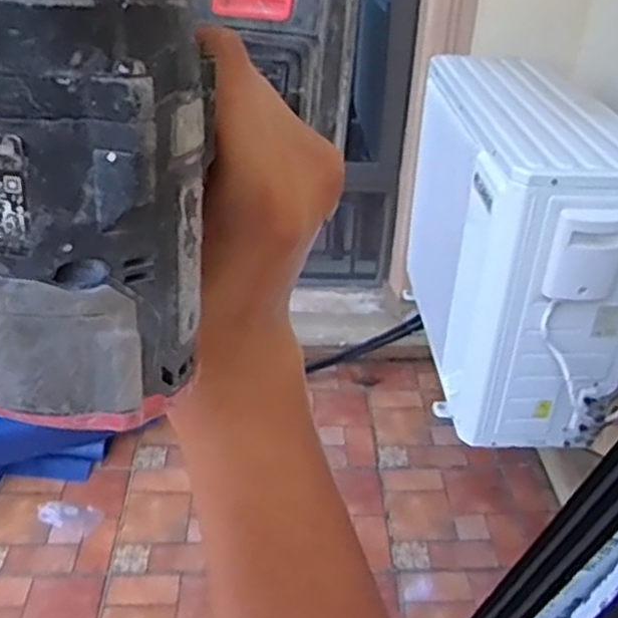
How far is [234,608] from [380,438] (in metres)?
1.955

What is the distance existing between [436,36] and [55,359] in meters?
2.129

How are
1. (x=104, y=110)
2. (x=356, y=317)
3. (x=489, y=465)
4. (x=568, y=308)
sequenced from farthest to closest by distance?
(x=356, y=317) > (x=489, y=465) > (x=568, y=308) > (x=104, y=110)

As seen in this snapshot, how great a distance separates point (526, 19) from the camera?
78.33 inches

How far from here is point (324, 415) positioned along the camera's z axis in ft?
7.670

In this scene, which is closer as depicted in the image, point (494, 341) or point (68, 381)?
point (68, 381)

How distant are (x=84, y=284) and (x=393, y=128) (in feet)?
7.547

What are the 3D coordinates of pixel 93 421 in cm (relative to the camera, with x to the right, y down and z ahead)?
(-5.0, 2.7, 16.8)

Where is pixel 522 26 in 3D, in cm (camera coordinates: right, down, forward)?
(58.8, -77.8, 200.5)

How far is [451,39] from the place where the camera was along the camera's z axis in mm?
2079

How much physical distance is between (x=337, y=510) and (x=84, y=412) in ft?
0.505

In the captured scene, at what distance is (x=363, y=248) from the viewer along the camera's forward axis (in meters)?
2.640

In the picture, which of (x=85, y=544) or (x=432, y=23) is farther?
(x=432, y=23)

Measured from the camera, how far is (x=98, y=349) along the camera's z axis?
0.160m

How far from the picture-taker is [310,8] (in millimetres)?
301

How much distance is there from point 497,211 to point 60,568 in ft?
4.504

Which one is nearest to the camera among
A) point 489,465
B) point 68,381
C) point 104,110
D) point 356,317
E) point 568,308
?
point 104,110

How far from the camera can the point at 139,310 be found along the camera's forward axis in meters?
0.164

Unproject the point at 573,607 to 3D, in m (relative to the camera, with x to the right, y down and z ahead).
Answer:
(0.424, 0.479, 1.141)

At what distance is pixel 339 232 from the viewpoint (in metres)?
2.696

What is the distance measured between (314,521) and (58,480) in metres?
1.940

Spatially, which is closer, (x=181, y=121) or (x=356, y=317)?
(x=181, y=121)

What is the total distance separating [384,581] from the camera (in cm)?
176.4
